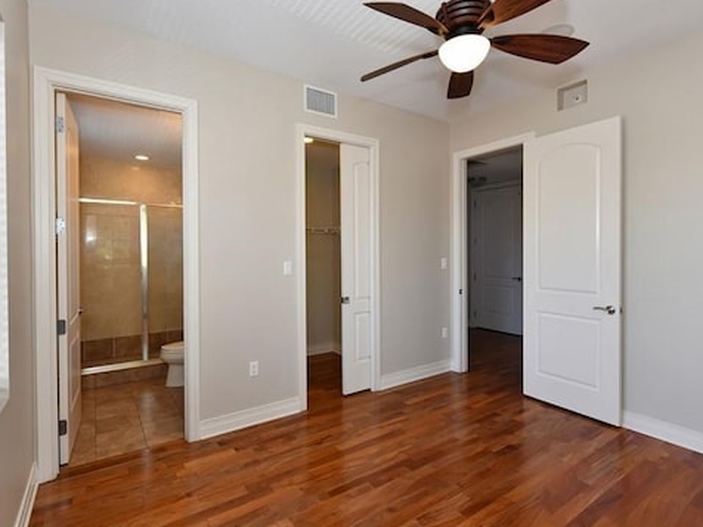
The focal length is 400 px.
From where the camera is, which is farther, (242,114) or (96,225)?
(96,225)

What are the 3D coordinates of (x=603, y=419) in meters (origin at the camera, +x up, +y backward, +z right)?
(-1.17, -2.94, 1.88)

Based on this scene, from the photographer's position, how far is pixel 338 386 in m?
3.81

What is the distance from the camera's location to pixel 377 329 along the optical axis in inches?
145

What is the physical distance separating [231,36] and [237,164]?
812 millimetres

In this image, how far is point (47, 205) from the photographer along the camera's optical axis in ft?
7.31

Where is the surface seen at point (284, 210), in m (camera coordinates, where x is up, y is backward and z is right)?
(0.42, -3.11, -0.53)

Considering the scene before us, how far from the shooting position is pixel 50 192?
7.34 ft

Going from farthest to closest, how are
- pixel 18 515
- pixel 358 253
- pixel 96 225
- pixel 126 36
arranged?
pixel 96 225 → pixel 358 253 → pixel 126 36 → pixel 18 515

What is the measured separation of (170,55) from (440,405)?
3.27m

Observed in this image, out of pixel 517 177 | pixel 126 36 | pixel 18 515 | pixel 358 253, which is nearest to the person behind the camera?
pixel 18 515

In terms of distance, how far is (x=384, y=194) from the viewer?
373cm

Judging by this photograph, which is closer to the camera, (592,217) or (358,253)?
(592,217)

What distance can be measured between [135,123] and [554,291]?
387cm

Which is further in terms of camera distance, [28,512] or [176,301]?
[176,301]

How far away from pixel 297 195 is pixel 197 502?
214 cm

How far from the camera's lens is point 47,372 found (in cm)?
225

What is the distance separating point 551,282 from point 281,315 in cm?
223

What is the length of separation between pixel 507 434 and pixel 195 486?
2.04 m

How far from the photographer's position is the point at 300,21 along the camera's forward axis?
2.40 meters

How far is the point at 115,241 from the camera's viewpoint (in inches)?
180

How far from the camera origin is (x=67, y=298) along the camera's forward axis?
7.97 feet

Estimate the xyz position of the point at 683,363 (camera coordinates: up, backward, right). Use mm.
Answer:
(-676, -2649, 2228)
